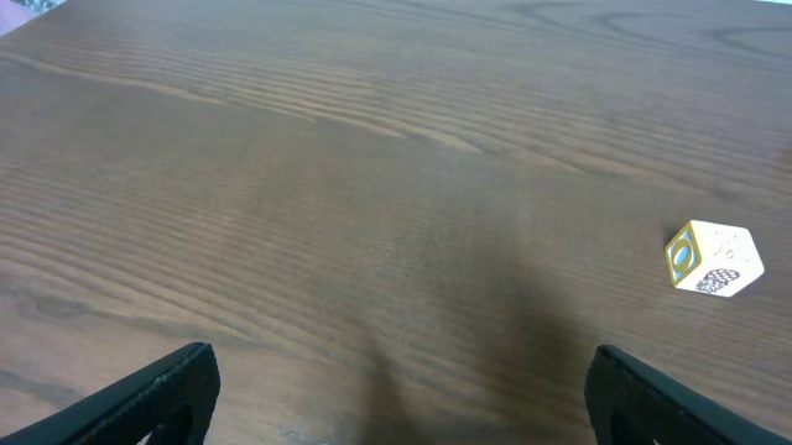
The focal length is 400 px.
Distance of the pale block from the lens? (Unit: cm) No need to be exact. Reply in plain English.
The pale block sits 21 centimeters from the camera.
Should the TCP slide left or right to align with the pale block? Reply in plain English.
To bring the tool in line with the pale block, nudge it right.
